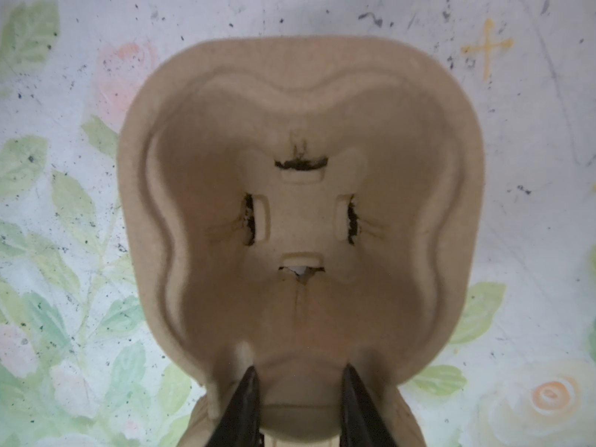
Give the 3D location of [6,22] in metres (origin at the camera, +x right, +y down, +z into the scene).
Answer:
(-0.164, -0.106, 0.150)

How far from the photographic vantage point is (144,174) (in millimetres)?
74

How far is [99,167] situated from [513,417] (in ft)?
1.010

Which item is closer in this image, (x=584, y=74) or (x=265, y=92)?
(x=265, y=92)

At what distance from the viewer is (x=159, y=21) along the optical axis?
0.474 feet

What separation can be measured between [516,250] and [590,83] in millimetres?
89

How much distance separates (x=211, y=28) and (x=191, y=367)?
6.21 inches

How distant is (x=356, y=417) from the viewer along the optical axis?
2.59 inches

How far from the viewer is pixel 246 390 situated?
7.7 cm

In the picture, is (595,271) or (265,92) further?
(595,271)

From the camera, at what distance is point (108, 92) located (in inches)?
5.94

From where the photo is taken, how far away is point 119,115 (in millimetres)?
152

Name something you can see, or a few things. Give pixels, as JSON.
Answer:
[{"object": "brown moulded-pulp cup carrier", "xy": [299, 116]}]

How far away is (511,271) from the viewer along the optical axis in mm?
148

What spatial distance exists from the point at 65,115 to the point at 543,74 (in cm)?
26.9

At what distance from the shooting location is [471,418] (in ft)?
0.531

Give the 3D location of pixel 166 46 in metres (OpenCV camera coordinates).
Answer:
(-0.073, -0.092, 0.146)
